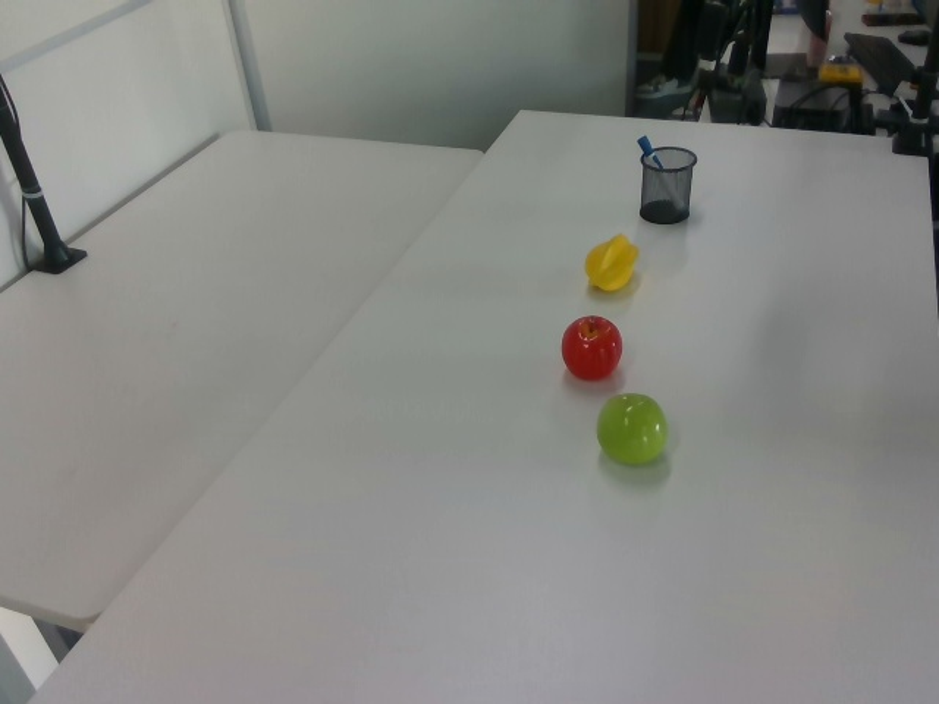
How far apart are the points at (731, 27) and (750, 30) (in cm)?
5.7
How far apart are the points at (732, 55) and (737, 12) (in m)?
0.10
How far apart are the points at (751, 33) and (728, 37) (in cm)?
7.2
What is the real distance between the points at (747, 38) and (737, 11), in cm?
7.7
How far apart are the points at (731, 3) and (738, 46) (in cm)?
10.6
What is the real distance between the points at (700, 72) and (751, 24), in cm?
9.3
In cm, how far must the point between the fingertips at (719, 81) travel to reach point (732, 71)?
4.4
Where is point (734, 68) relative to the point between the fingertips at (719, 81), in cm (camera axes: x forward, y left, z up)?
2.6, -2.6, 2.5
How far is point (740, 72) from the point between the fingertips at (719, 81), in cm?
4.5
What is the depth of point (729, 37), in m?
1.06
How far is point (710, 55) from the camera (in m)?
1.05
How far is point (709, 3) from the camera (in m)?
1.03
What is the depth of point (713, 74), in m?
1.08
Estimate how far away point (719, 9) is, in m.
1.03
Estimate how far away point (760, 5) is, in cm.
111.3
